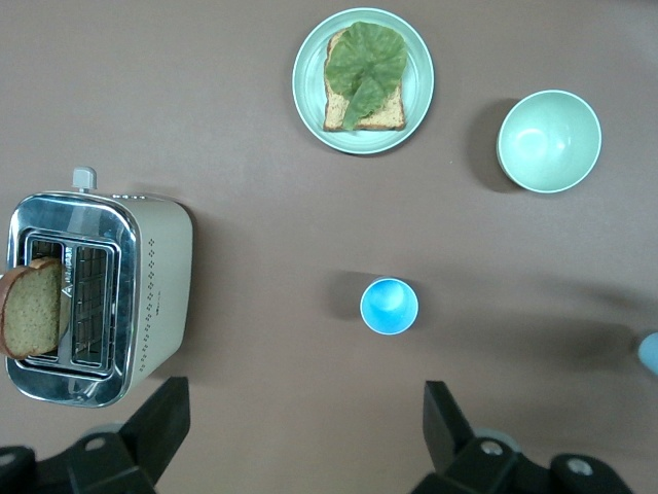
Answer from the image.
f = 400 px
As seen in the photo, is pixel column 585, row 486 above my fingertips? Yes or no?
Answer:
no
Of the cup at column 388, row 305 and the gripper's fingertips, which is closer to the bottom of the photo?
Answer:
the gripper's fingertips
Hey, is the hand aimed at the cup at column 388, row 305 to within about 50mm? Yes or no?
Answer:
no
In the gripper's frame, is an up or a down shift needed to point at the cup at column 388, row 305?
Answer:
down
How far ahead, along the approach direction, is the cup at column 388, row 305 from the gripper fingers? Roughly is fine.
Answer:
43cm
